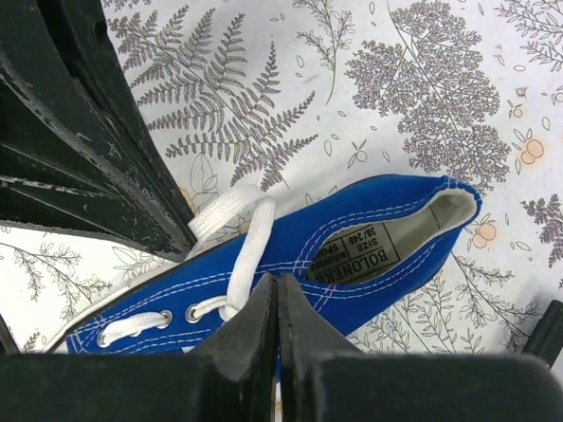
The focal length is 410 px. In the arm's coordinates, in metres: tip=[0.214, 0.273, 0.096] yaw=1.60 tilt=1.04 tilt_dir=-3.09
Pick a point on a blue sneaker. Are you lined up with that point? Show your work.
Blue sneaker: pixel (364, 244)
Spot straight below the gripper: (286, 290)
Gap right in the picture ≈ 0.043 m
Gap up in the picture ≈ 0.024 m
Picture right, in the arm's axes = (cos(yaw), sin(yaw)) = (cos(1.60), sin(1.60)) = (-0.029, 1.000)
Picture up, in the arm's axes = (-sin(yaw), cos(yaw)) = (-1.000, -0.029)
Move = gap right × picture right + gap up × picture up = 0.043 × (-0.029, 1.000) + 0.024 × (-1.000, -0.029) = (-0.025, 0.042) m
Target = tip + move = (0.214, 0.273) + (-0.025, 0.042) = (0.189, 0.315) m
Distance to move = √((-0.025)² + 0.042²) = 0.049 m
Lined up (within 0.02 m)? 0.049 ≥ 0.02, so no
